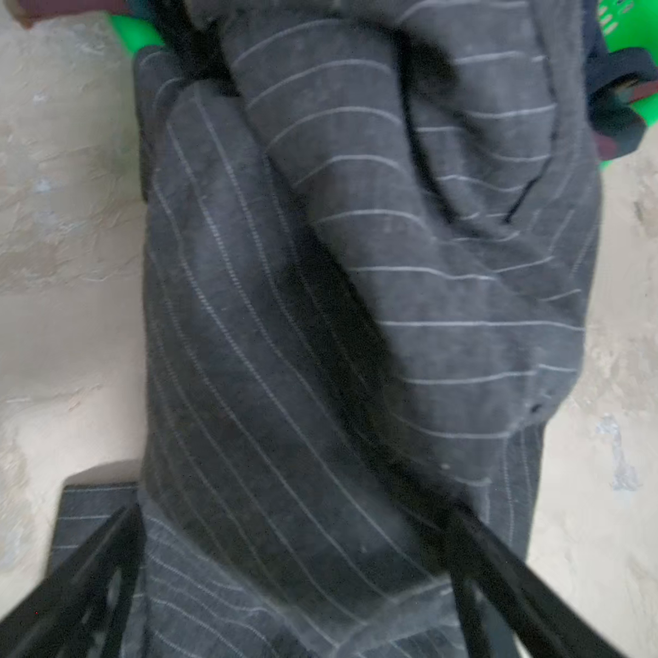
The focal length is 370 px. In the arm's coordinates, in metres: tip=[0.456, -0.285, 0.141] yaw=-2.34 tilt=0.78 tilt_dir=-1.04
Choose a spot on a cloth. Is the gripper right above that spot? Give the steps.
Cloth: pixel (370, 183)
Spot straight below the gripper: (234, 477)
Offset right in the image ≈ 0.008 m
Offset up in the image ≈ 0.072 m
Image right, in the arm's axes = (cos(yaw), sin(yaw)) = (cos(-2.34), sin(-2.34)) = (-0.696, -0.718)
Image up, in the arm's axes = (-sin(yaw), cos(yaw)) = (0.718, -0.696)
Move = offset right · image right + offset up · image up = 0.008 · (-0.696, -0.718) + 0.072 · (0.718, -0.696) = (0.046, -0.056) m
New position = tip + move = (0.456, -0.285) + (0.046, -0.056) = (0.502, -0.341) m
Distance to move = √(0.046² + (-0.056)²) = 0.072 m
Lined up (within 0.02 m)? 0.072 ≥ 0.02, so no
